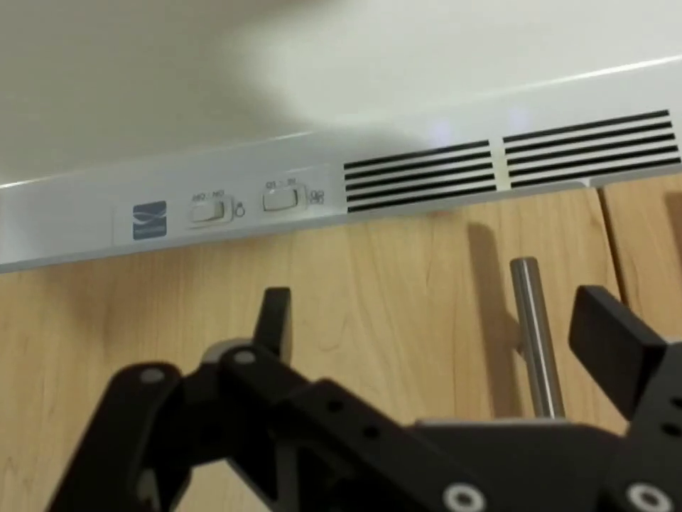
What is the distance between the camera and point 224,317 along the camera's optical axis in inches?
11.19

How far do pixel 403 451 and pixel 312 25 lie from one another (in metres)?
0.23

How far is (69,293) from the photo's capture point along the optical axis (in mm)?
312

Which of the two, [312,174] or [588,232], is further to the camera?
[312,174]

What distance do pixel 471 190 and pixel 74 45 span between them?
0.728 feet

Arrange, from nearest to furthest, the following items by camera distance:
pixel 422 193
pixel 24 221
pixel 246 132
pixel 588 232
pixel 588 232 < pixel 422 193 < pixel 246 132 < pixel 24 221

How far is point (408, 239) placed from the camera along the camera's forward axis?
26.9cm

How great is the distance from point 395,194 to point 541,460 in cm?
20.8

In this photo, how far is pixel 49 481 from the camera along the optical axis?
287 millimetres

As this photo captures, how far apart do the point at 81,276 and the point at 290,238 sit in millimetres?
133

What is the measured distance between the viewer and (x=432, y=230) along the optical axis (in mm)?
268

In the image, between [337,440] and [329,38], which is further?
[329,38]

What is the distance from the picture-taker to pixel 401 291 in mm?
264

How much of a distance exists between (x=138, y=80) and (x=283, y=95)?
0.08 m

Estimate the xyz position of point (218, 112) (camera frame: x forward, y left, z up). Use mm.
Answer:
(299, 70, 82)

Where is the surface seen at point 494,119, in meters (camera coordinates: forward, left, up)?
(0.280, -0.082, 0.073)

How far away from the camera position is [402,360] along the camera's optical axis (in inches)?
10.08

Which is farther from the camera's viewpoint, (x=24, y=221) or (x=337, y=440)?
(x=24, y=221)

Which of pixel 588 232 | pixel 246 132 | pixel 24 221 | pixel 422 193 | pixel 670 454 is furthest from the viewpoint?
pixel 24 221

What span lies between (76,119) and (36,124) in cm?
2.7

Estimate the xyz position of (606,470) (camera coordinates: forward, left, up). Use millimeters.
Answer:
(85, -43, -35)

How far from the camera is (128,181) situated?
0.32m

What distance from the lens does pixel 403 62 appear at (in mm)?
273
